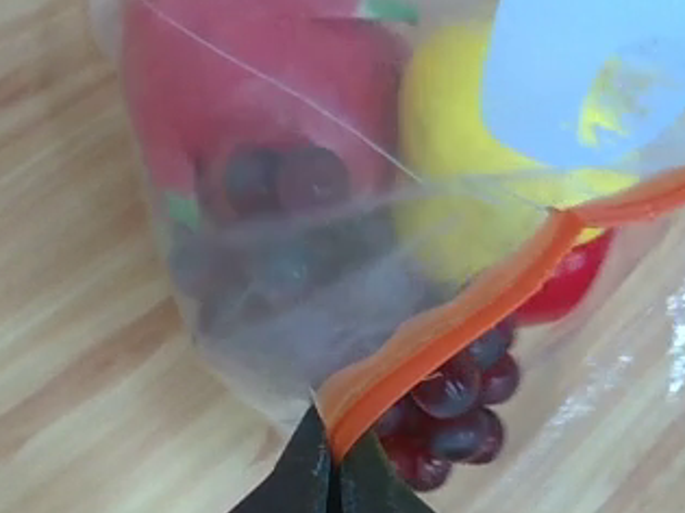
Judging by depth only, is the spot at pixel <605, 388> nearer to the viewer than the spot at pixel <238, 107>?
no
please estimate depth for the spot at pixel <331, 455>
Use inches.
4.6 inches
In this picture, how far from the camera is the spot at pixel <340, 505>? Use inches.
4.0 inches
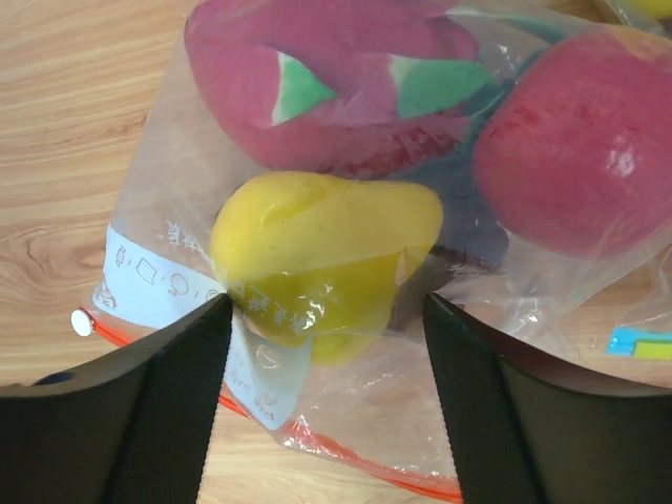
Judging by depth only, is the spot at pixel <501, 400> nearer to the viewer than the spot at pixel <263, 308>?
yes
please estimate depth for the spot at pixel <150, 249>
Use inches.
6.5 inches
In this picture, how far from the camera is the spot at pixel <458, 105>? Use inches.
5.8 inches
